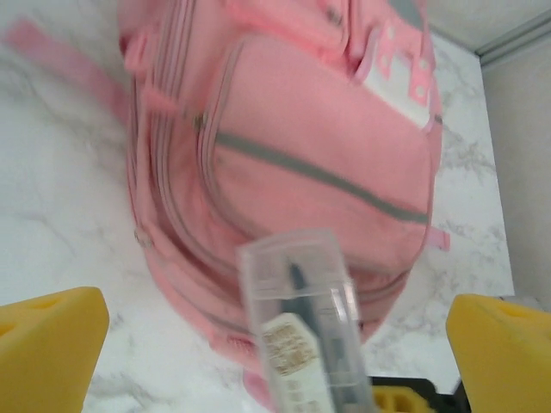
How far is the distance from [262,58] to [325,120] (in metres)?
0.064

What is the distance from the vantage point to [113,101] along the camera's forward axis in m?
0.280

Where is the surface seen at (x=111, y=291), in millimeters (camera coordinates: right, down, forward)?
(-123, 65, 256)

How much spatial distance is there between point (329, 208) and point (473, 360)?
16.5cm

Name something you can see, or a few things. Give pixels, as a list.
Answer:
- clear case [297,335]

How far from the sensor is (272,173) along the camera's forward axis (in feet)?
0.735

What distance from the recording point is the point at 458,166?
54.0cm

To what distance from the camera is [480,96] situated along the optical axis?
2.081 feet

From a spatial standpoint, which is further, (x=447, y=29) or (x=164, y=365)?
(x=447, y=29)

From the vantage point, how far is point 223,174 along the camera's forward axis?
211mm

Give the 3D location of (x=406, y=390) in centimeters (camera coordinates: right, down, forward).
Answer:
(5.9, 8.1, 14.7)

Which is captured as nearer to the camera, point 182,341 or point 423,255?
point 182,341

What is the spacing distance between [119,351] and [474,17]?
2.469 feet

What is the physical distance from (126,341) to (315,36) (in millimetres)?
283

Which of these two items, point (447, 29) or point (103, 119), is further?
point (447, 29)

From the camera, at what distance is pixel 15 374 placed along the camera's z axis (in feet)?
0.212

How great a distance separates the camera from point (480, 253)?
0.527m

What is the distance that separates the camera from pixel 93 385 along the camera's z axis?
24.0 centimetres
